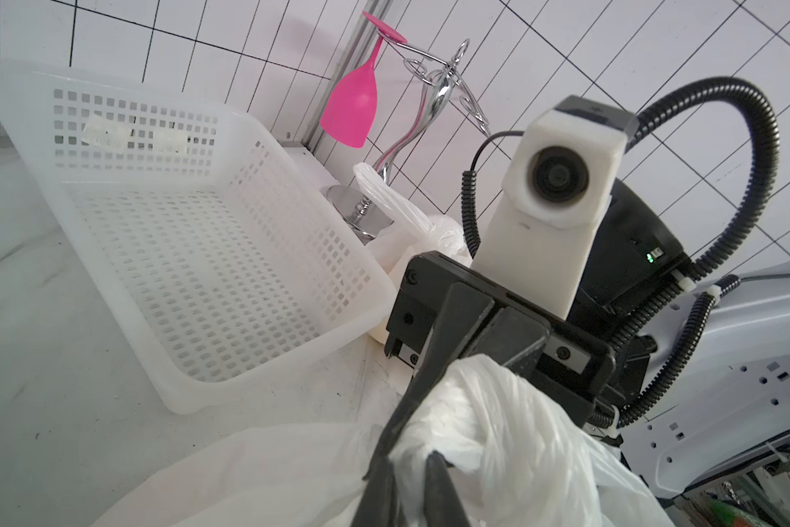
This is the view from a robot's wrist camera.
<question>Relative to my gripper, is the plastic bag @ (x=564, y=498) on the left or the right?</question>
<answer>The plastic bag @ (x=564, y=498)? right.</answer>
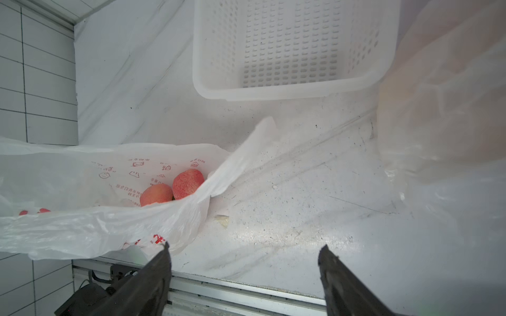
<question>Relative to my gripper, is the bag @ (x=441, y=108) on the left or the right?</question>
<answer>The bag @ (x=441, y=108)? right.</answer>
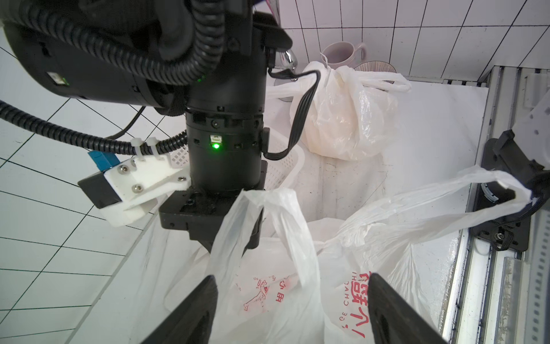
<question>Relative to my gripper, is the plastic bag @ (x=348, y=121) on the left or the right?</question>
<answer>The plastic bag @ (x=348, y=121)? right.</answer>
